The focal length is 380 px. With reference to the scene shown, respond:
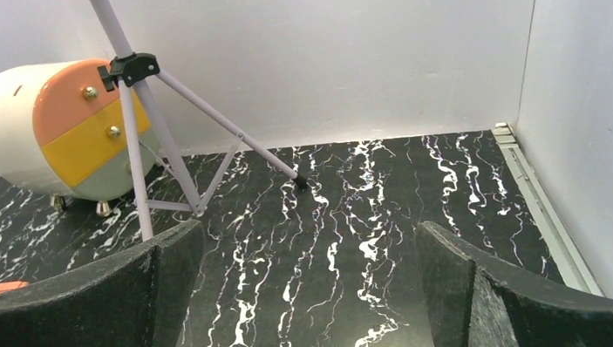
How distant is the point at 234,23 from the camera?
2.269 feet

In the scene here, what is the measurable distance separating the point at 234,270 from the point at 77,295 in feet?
1.601

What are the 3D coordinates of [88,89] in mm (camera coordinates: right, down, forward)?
(-354, -137, 635)

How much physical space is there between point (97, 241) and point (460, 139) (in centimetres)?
67.6

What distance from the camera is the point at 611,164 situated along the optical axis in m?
0.407

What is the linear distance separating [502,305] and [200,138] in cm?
81.7

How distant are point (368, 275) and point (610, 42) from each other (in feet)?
1.278

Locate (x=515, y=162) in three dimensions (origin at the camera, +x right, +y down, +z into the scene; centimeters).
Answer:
(35.4, -1.8, 61.8)

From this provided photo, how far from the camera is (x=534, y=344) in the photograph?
6.4 cm

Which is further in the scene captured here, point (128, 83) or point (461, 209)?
point (461, 209)

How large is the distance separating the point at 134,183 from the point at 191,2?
1.226 ft

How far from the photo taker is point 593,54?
1.425ft

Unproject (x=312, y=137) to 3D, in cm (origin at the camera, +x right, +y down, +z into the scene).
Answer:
(1.4, -7.5, 79.7)

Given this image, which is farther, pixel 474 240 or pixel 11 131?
pixel 11 131

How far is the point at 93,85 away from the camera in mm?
647

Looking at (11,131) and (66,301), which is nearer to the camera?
(66,301)

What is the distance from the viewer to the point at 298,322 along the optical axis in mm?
461

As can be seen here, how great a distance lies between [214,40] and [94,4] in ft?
0.965

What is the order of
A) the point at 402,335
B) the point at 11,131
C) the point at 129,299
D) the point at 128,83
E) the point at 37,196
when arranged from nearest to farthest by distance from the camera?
the point at 129,299, the point at 402,335, the point at 128,83, the point at 11,131, the point at 37,196

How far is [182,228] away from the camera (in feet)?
0.441

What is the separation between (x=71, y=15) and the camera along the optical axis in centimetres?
72.8

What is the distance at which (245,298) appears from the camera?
505 millimetres

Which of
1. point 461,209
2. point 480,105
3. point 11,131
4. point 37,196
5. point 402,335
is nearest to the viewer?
point 402,335
